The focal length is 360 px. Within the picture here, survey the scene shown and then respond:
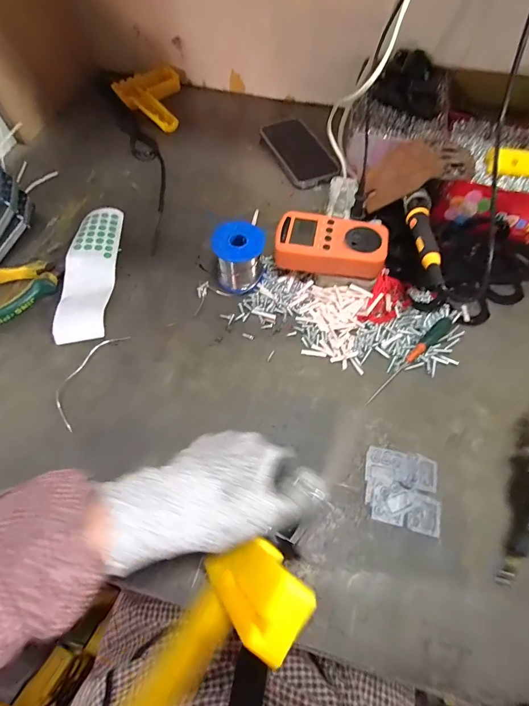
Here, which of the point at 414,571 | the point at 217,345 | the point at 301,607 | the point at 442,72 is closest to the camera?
the point at 301,607

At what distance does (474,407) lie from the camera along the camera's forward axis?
385mm

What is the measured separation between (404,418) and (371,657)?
20.7 cm

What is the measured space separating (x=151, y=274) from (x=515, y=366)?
452mm

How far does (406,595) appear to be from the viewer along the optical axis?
30.6 centimetres

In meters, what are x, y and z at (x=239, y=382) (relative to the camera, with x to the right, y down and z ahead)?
(-0.027, 0.033, 0.397)

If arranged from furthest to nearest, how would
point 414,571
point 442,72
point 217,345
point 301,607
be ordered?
1. point 442,72
2. point 217,345
3. point 414,571
4. point 301,607

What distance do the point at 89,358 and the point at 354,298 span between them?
1.040ft

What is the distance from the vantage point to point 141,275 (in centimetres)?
46.7

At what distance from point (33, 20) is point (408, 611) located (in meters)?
0.921

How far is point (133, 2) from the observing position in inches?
23.41

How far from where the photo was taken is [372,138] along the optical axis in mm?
492

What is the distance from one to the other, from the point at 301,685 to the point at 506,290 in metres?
0.522

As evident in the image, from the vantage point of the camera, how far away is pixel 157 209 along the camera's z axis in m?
0.522

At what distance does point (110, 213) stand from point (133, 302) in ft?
0.514

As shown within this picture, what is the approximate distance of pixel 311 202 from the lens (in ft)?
1.802

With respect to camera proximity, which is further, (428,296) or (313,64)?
(313,64)

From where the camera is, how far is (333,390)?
394mm

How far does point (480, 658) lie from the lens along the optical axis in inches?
11.13

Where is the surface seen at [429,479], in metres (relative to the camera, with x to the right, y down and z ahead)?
(0.161, 0.123, 0.352)

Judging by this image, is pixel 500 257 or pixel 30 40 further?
pixel 30 40

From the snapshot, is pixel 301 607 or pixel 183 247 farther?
pixel 183 247

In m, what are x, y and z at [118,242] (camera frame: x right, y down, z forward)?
(-0.198, -0.149, 0.486)
